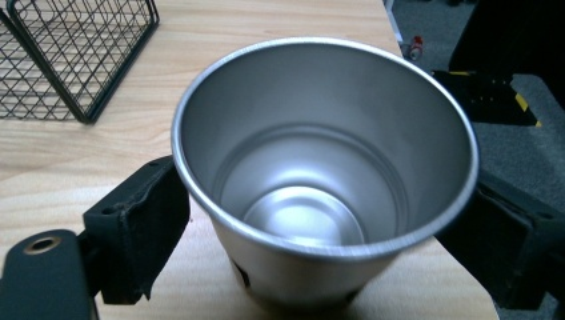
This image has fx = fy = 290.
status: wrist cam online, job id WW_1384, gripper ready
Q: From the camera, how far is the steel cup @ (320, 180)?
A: 12.0 centimetres
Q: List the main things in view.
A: metal cup, black wire basket, wood-look table, black gripper fingers
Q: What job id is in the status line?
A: WW_1384
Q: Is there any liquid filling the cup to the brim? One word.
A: No
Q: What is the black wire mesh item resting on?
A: the wooden tabletop
